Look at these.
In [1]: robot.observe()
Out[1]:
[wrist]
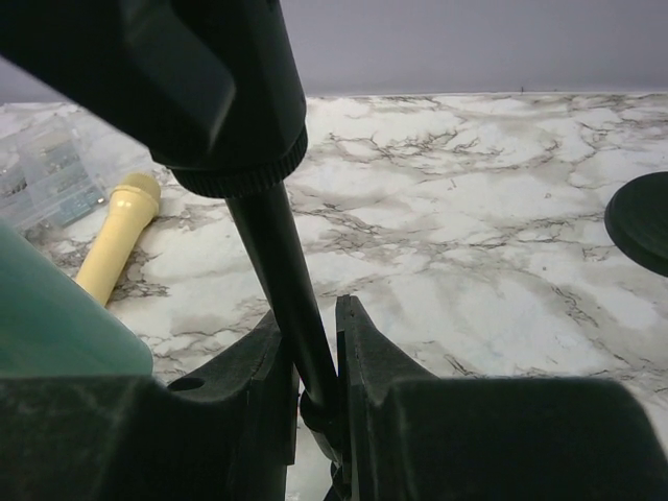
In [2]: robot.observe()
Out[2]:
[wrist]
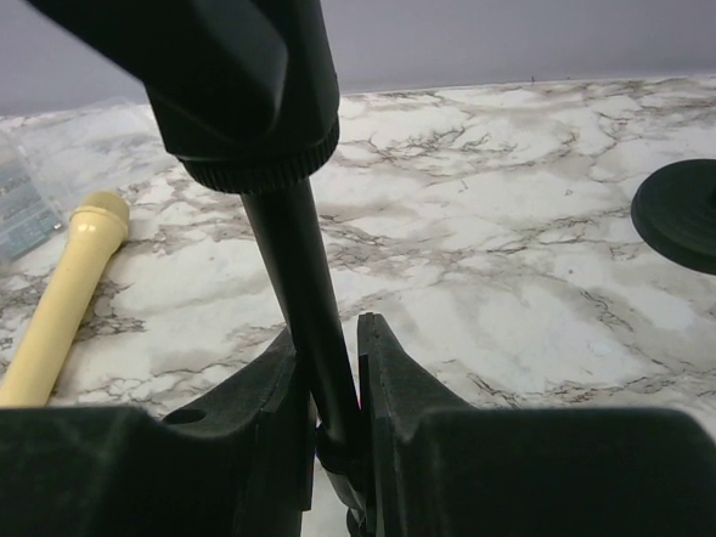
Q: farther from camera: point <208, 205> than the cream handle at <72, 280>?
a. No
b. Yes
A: b
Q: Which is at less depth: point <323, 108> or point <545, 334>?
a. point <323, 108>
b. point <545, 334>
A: a
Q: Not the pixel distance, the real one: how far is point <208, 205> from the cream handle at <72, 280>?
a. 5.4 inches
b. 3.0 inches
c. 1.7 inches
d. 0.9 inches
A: a
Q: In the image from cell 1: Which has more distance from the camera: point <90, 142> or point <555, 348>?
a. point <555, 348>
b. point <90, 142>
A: b
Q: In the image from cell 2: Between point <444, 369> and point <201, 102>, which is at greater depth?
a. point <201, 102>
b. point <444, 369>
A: b
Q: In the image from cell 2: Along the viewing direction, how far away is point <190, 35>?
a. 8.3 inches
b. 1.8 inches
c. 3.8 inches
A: b
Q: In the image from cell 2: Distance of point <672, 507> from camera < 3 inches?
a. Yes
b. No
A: a
